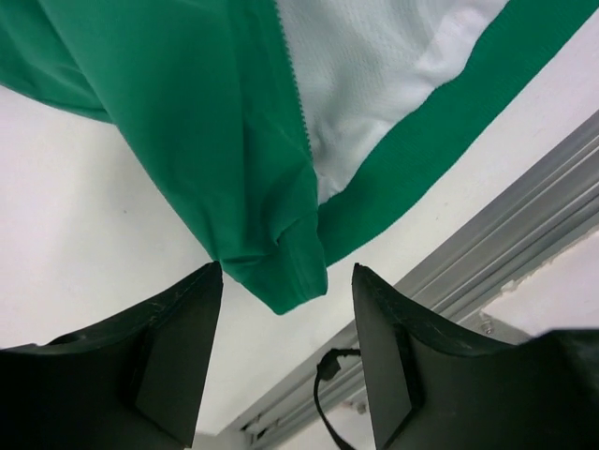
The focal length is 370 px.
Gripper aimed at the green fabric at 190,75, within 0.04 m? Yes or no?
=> no
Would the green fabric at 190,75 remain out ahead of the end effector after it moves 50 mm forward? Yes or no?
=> yes
